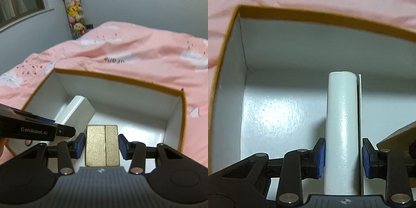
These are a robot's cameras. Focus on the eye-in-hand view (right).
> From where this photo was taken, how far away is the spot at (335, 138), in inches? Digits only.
5.3
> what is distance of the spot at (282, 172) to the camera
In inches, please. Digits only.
3.2
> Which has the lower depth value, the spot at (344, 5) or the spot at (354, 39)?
spot at (354, 39)
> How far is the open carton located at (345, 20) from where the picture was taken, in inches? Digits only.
6.9
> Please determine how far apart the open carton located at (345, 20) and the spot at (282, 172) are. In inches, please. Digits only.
6.1
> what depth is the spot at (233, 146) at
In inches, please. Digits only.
7.1
